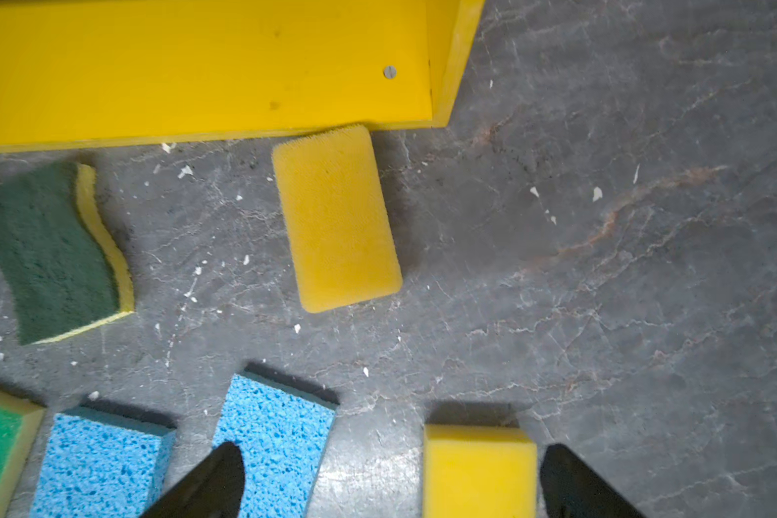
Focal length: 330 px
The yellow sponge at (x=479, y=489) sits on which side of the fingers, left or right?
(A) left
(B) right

B

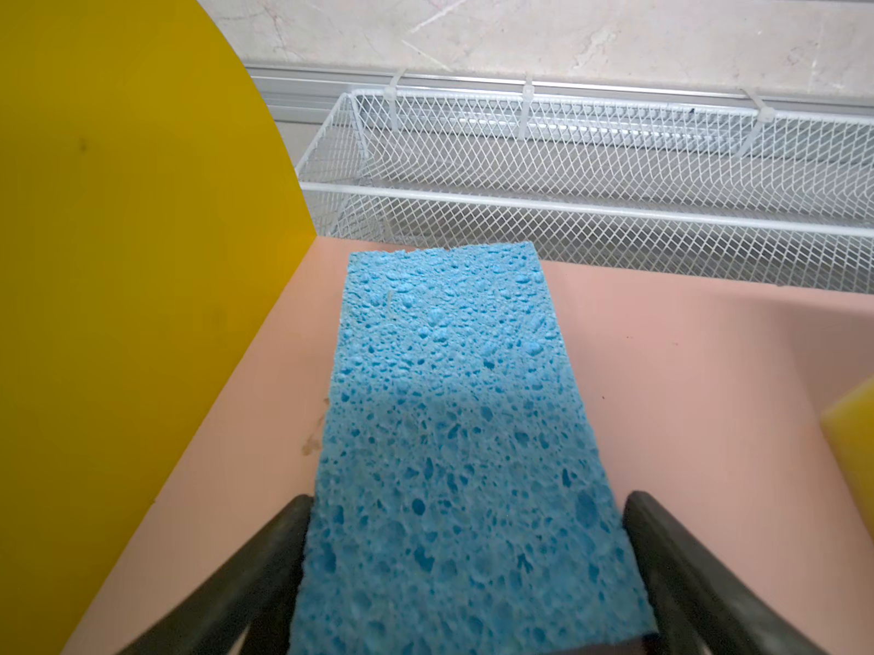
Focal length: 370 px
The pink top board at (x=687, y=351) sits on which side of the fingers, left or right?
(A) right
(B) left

A

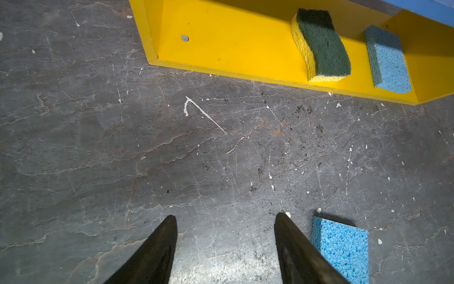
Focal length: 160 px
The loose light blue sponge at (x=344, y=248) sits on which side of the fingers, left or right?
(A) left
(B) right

B

